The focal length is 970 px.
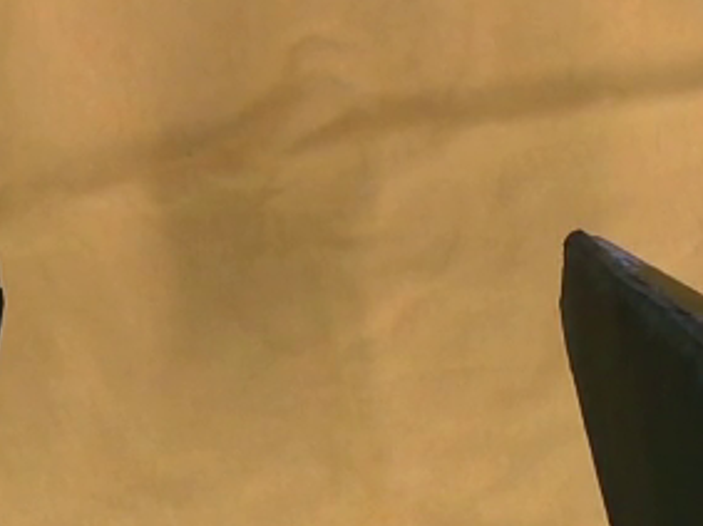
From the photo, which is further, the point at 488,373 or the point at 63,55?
the point at 488,373

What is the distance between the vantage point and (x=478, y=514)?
0.225 m

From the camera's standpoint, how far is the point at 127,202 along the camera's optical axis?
206 mm

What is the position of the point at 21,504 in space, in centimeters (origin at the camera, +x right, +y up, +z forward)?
(-7.2, -5.2, 21.3)

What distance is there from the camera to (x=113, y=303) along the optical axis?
0.209m

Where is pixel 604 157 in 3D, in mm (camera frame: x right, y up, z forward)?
(55, 23, 215)

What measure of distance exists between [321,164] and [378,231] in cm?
1.9

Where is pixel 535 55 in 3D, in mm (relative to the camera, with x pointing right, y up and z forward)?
(40, 45, 210)

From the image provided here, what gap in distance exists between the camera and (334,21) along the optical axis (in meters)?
0.205

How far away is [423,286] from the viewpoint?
21.5 cm

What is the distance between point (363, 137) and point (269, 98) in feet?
0.072

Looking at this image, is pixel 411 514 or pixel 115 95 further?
pixel 411 514

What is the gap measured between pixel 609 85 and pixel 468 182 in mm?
37

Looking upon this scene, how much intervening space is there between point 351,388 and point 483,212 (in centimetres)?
4.8

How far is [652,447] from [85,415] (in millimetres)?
131

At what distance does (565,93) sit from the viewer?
212 mm

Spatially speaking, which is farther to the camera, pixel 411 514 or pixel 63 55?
pixel 411 514

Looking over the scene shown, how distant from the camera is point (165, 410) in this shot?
0.213 metres

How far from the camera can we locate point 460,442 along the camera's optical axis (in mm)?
222

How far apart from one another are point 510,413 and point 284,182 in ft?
0.233

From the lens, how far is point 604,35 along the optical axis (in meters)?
0.211
